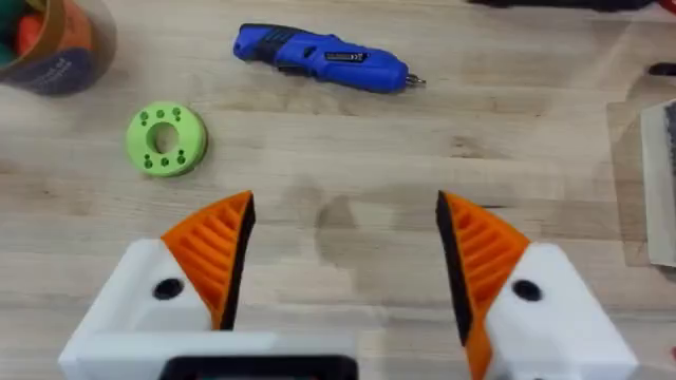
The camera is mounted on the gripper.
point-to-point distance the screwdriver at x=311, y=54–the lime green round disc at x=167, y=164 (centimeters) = 21
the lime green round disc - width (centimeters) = 9
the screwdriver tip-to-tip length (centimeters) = 22
